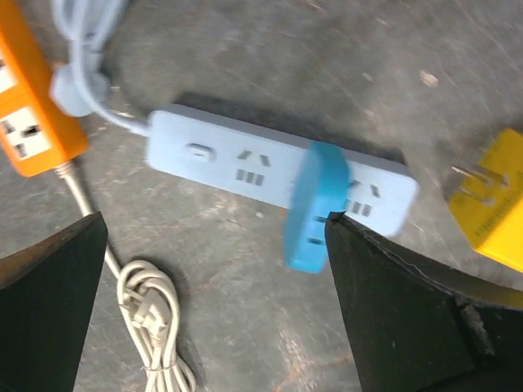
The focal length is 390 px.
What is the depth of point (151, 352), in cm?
35.4
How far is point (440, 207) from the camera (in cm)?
25.8
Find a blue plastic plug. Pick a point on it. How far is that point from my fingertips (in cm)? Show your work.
Where the fingertips would meet: pixel (215, 221), depth ≈ 15.0 cm
Blue plastic plug: pixel (320, 190), depth ≈ 18.4 cm
Forward = object depth - fingertip depth = 18.4 - 15.0 = 3.4 cm
Right of the fingertips ≈ 5.0 cm
Down from the fingertips ≈ -1.1 cm
Distance = √(forward² + right² + down²) = √(3.4² + 5.0² + (-1.1)²) = 6.1 cm
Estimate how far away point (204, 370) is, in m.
0.378
